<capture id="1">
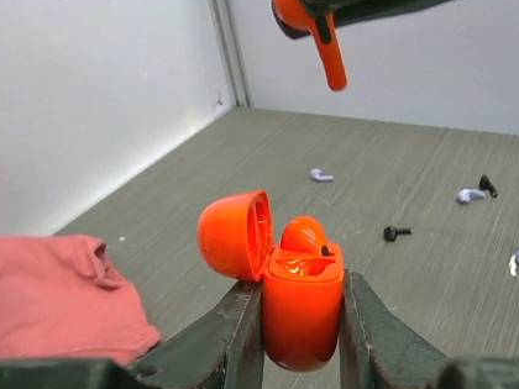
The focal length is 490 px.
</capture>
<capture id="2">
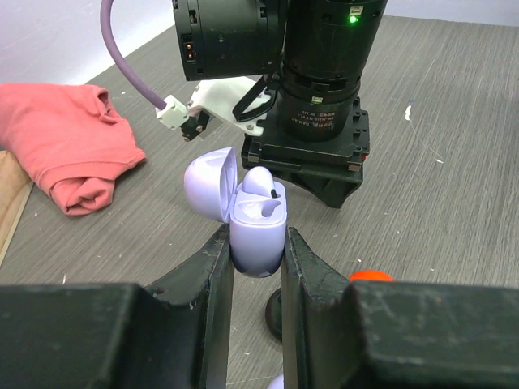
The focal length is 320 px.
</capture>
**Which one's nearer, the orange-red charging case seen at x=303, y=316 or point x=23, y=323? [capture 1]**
The orange-red charging case seen at x=303, y=316

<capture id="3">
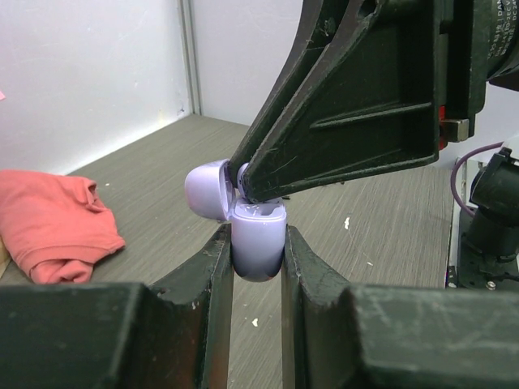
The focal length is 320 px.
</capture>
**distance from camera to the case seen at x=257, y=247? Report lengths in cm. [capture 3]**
~11.0cm

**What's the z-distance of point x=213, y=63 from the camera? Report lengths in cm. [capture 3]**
~88.1cm

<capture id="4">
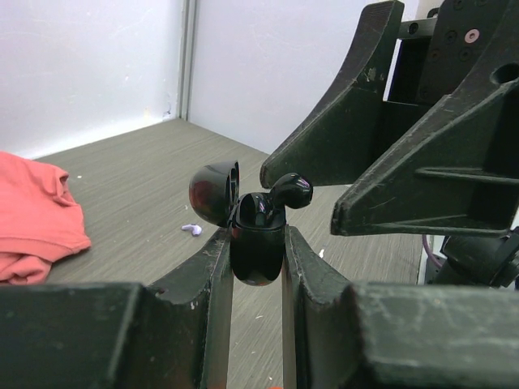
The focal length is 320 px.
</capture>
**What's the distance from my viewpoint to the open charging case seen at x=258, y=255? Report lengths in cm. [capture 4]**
~11.3cm

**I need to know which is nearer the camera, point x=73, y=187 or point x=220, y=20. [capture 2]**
Point x=220, y=20

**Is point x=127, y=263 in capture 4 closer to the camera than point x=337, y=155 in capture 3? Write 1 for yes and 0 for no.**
0

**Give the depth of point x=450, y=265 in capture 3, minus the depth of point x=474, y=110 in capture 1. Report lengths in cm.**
-28.1cm

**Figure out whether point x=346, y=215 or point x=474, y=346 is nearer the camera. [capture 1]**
Point x=474, y=346

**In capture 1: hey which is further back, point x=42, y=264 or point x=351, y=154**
Point x=351, y=154

